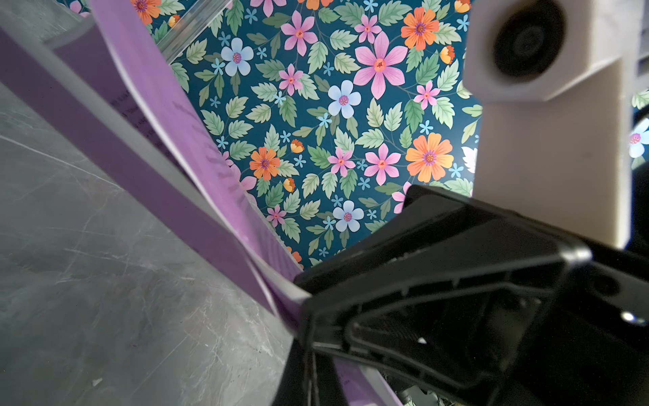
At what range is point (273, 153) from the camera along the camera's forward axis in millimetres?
624

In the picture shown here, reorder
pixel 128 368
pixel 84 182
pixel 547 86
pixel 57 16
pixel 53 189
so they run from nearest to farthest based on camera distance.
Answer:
pixel 547 86 → pixel 128 368 → pixel 53 189 → pixel 84 182 → pixel 57 16

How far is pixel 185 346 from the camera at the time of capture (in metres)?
0.236

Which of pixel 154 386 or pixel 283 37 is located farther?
pixel 283 37

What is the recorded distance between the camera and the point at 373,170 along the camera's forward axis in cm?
61.4

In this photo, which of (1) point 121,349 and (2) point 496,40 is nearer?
(2) point 496,40

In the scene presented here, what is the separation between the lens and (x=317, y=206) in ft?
2.118

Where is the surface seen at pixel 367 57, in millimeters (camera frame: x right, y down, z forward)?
(134, -341, 561)

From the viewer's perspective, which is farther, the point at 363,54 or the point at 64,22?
the point at 363,54

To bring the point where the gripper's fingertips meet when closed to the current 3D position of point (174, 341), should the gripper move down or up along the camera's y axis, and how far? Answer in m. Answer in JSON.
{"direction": "down", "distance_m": 0.080}

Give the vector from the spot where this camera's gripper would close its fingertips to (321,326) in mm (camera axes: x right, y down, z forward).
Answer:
(2, -17, -29)

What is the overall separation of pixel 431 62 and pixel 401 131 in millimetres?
163

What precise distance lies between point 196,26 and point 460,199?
0.711 meters

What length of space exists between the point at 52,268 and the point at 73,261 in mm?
15

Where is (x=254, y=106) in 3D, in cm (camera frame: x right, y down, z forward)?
(-15.9, -24.3, 60.2)

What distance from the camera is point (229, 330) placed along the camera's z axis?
0.298 metres

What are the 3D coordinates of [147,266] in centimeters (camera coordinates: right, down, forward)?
(-18.3, 6.4, 24.9)

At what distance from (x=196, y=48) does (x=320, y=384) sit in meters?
0.734

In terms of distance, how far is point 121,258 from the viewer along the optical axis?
0.753ft

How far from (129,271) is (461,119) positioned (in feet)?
2.329

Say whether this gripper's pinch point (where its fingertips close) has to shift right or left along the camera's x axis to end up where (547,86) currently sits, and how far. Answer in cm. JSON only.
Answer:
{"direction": "right", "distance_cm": 7.1}

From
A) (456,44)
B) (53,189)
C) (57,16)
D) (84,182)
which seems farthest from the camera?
(456,44)

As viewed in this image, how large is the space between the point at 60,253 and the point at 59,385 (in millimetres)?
95

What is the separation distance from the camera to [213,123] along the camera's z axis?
61.8 cm

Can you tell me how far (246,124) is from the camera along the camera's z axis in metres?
0.613

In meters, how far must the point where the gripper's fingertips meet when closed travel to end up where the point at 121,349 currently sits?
0.196

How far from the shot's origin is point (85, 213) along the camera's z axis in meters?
0.223
